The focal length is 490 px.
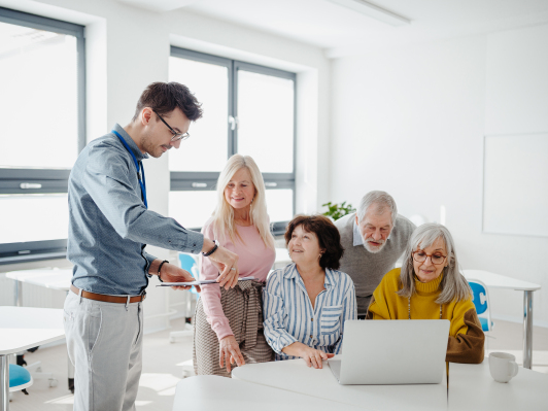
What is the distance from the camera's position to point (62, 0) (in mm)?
3847

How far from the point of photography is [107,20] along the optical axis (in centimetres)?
414

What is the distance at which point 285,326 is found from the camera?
197cm

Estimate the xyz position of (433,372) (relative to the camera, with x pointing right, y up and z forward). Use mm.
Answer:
(502, -526, 1537)

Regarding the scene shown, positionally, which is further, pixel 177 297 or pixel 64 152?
pixel 177 297

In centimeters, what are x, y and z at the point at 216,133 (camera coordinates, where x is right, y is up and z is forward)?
(-67, 84, 568)

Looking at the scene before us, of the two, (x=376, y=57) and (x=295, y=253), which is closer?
(x=295, y=253)

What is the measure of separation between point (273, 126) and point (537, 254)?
3.44 metres

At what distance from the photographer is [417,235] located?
2.01 metres

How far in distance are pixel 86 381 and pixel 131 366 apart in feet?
0.70

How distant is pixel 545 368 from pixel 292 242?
9.31ft

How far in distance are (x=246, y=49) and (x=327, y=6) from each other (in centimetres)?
112

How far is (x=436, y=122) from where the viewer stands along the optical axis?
5641mm

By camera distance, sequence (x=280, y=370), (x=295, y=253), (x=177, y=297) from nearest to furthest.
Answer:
1. (x=280, y=370)
2. (x=295, y=253)
3. (x=177, y=297)

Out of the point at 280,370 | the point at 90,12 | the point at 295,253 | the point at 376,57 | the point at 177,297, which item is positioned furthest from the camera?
the point at 376,57

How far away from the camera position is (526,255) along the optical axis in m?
5.06

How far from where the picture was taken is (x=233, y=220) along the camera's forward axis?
2211 mm

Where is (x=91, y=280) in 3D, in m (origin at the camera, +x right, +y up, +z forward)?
(-0.58, -0.24, 1.53)

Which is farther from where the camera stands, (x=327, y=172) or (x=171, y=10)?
(x=327, y=172)

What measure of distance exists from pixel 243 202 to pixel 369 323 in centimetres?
96

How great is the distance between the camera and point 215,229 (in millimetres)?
2163

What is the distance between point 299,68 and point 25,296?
168 inches

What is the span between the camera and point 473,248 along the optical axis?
5395 millimetres
